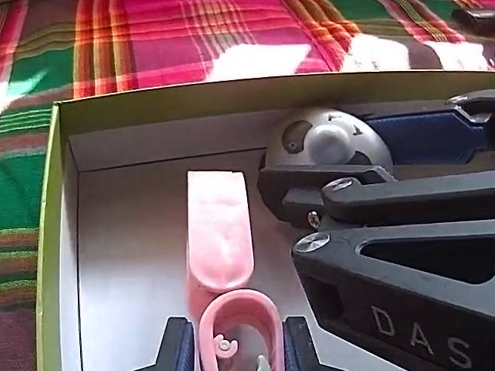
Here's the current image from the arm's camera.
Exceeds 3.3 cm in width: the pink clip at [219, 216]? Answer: No.
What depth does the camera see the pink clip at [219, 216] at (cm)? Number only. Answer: 13.1
